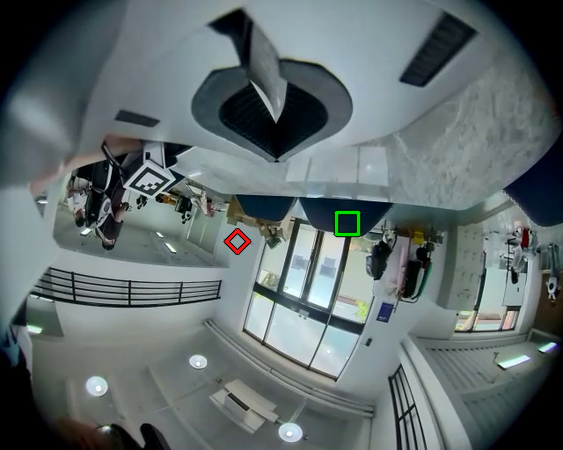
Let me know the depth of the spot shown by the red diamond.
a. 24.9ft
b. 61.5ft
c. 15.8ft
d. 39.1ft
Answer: c. 15.8ft
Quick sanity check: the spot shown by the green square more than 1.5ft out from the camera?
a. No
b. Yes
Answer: b. Yes
